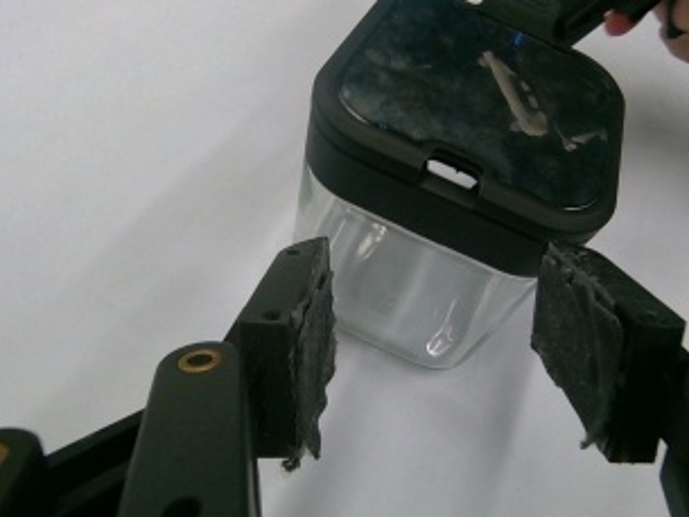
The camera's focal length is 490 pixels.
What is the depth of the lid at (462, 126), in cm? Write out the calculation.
Actual span ≈ 7.2 cm
Endpoints: (327, 66), (613, 195)
Span in the image = √((613 − 327)² + (195 − 66)²) = 314 px
Depth = focal length × actual span ÷ span in the image = 490 × 7.2 ÷ 314 = 11.2 cm
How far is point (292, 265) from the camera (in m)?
0.091
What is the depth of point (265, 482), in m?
0.140
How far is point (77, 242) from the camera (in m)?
0.167
